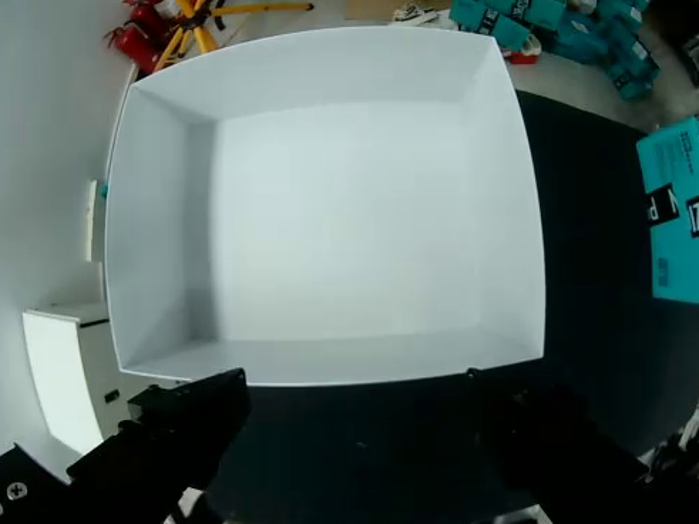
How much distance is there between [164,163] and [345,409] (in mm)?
375

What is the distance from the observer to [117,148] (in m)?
0.217

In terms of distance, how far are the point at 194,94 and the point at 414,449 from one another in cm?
51.8

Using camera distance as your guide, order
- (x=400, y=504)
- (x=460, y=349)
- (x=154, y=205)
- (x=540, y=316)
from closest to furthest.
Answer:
(x=540, y=316) < (x=460, y=349) < (x=154, y=205) < (x=400, y=504)

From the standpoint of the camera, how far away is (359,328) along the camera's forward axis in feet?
1.105

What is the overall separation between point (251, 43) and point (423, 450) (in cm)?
50.6

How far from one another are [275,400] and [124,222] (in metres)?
0.275

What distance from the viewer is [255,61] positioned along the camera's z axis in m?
0.237

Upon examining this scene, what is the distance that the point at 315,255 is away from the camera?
33.8 centimetres

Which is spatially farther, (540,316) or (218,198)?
(218,198)

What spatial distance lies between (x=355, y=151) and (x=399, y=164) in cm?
5.4

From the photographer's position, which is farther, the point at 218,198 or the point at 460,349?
the point at 218,198

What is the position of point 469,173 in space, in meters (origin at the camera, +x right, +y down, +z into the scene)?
(0.143, -0.108, 0.331)

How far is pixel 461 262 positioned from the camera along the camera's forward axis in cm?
33.4

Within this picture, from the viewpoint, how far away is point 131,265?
247 millimetres

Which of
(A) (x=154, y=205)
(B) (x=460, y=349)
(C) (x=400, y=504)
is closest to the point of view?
(B) (x=460, y=349)

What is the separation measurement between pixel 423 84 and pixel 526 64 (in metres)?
0.286

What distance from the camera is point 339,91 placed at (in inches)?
12.32

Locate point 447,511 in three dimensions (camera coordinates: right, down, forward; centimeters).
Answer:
(15.5, 39.7, 33.6)

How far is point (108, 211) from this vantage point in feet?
0.703

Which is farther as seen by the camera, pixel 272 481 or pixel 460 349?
pixel 272 481

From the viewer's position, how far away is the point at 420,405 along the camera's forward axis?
0.341 meters

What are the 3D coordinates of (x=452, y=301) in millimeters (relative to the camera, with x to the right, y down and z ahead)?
(119, 45, 334)
